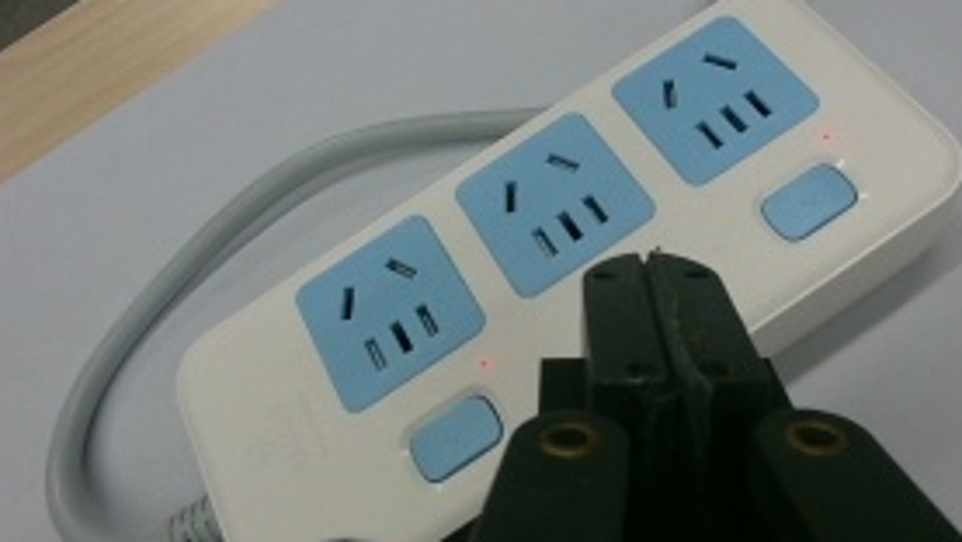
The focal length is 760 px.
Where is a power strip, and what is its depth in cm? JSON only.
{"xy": [744, 154], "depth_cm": 15.9}
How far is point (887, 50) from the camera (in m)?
0.201
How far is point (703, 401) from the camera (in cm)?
7.8
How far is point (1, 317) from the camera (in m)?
0.221
